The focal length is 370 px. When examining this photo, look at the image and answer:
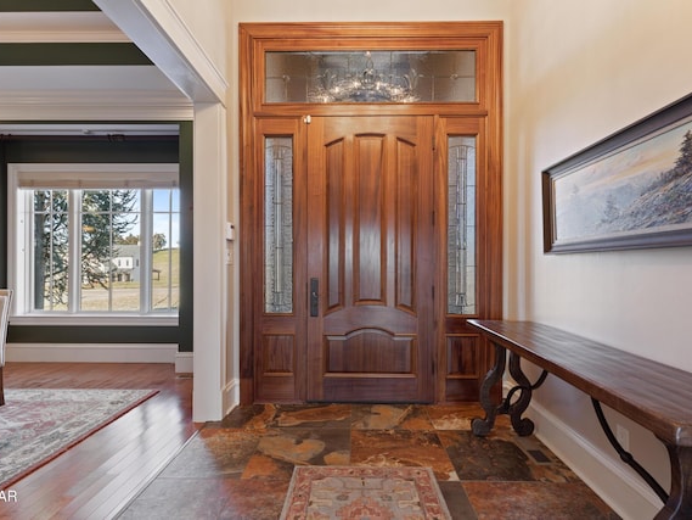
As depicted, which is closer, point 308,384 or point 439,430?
point 439,430

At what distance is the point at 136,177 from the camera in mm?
4704

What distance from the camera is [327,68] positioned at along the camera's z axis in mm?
3163

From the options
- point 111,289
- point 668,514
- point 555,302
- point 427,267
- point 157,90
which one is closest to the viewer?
point 668,514

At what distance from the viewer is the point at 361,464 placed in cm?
219

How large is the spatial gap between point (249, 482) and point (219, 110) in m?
2.53

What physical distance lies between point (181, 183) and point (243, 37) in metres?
1.75

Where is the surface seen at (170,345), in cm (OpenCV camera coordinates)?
(-213, 104, 460)

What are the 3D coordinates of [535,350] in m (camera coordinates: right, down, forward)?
(0.91, 0.43, 1.78)

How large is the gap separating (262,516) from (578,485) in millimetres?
1654

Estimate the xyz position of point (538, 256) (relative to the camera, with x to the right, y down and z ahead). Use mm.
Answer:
(1368, -26, 2640)

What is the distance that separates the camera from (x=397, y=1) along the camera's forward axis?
3.09 metres

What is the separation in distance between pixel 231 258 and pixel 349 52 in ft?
6.50

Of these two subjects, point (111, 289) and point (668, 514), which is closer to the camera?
point (668, 514)

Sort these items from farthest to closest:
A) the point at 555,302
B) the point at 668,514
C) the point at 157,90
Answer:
the point at 157,90
the point at 555,302
the point at 668,514

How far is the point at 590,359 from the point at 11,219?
6169mm

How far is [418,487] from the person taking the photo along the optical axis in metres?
1.96

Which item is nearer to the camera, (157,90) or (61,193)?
(157,90)

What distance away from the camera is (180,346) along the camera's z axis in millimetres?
4173

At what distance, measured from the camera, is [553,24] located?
2.39m

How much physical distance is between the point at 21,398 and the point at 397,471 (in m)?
3.39

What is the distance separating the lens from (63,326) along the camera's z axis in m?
4.67

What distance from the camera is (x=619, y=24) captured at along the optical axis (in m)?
1.79
